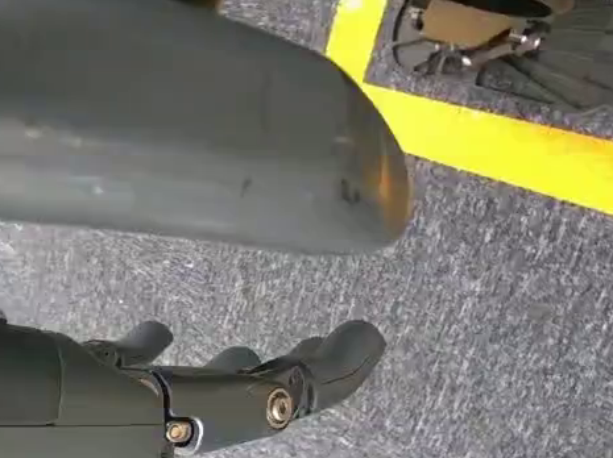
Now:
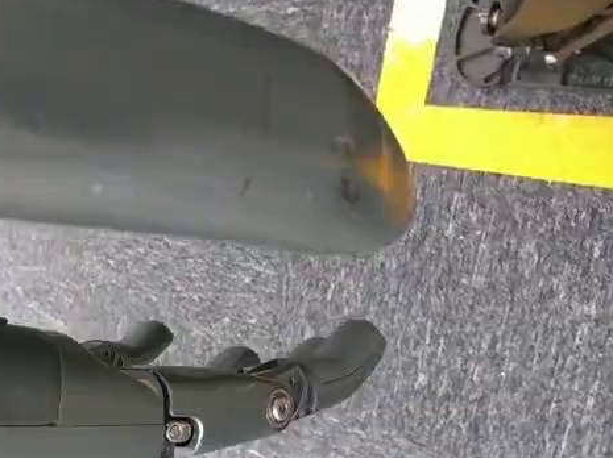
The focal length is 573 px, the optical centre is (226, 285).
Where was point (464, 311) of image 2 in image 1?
[374, 276]
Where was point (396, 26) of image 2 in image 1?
[344, 3]
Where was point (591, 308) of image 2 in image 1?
[476, 285]
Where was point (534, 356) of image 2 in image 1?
[426, 322]
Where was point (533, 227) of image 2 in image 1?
[439, 208]
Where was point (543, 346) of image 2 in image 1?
[435, 314]
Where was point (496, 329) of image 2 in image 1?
[398, 295]
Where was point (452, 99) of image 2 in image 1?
[386, 80]
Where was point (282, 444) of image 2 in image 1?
hidden
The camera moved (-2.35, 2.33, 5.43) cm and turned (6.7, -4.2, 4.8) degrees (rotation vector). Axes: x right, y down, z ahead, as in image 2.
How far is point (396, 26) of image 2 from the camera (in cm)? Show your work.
Match in image 1: (344, 3)
Lens distortion: small
Corrected for the turn = (344, 3) rotated by (-6.7, 4.2, -4.8) degrees = (361, 68)
Disparity in y = 68 - 26 = 42 px
Pixels from centre = 68 - 285 = -217 px
Depth = (focal length × move down - pixels from centre × move ahead) / disparity = (573 × 2.33 - (-217) × 5.43) / 42 = (1335.09 - (-1178.31)) / 42 = 2513.4 / 42 = 59.8 cm
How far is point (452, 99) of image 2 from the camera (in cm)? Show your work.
Match in image 1: (386, 80)
Lens distortion: small
Corrected for the turn = (386, 80) rotated by (-6.7, 4.2, -4.8) degrees = (411, 135)
Disparity in x = 411 - 452 = -41 px
Pixels from centre = 411 - 226 = 185 px
Depth = (focal length × move right - pixels from centre × move ahead) / disparity = (573 × (-2.35) - 185 × 5.43) / (-41) = (-1346.55 - 1004.55) / (-41) = -2351.1 / (-41) = 57.3 cm
